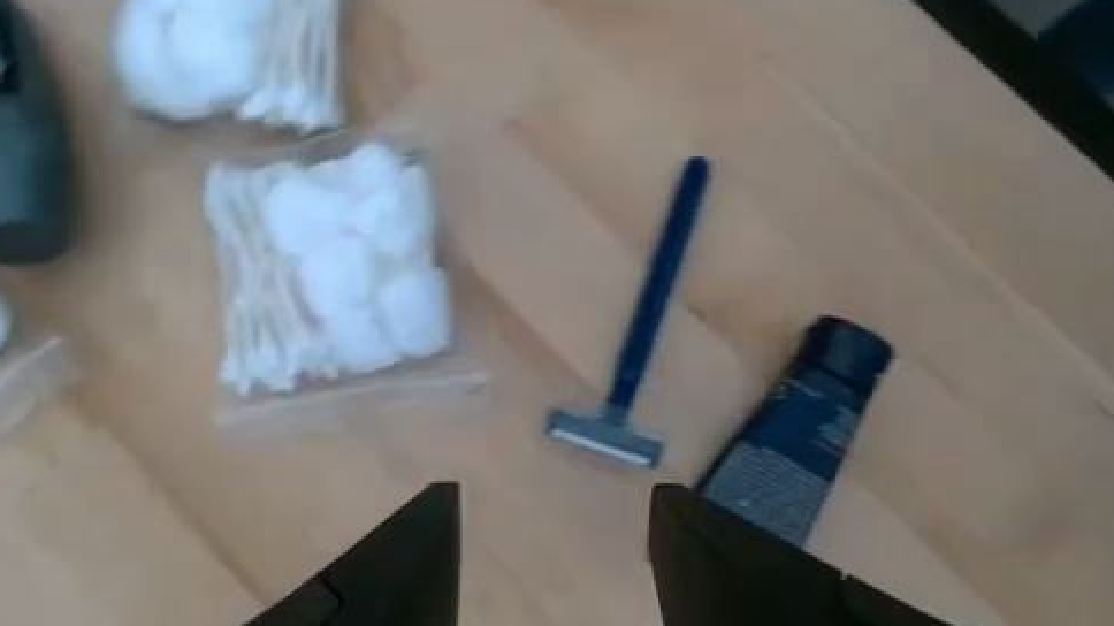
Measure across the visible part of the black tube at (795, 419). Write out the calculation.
Physical size ≈ 3.1 cm
Edges: (762, 403), (848, 446)
Size in the image = √((848 - 762)² + (446 - 403)²) = 96 px
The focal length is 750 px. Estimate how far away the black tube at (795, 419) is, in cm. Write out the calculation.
Distance = focal length × physical size / size in the image = 750 × 3.1 / 96 = 24.2 cm
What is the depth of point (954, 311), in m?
0.271
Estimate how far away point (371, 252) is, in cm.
25.3
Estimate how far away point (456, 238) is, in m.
0.276
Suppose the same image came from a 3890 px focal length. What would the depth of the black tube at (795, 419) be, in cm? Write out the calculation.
Distance = focal length × physical size / size in the image = 3890 × 3.1 / 96 = 125.6 cm
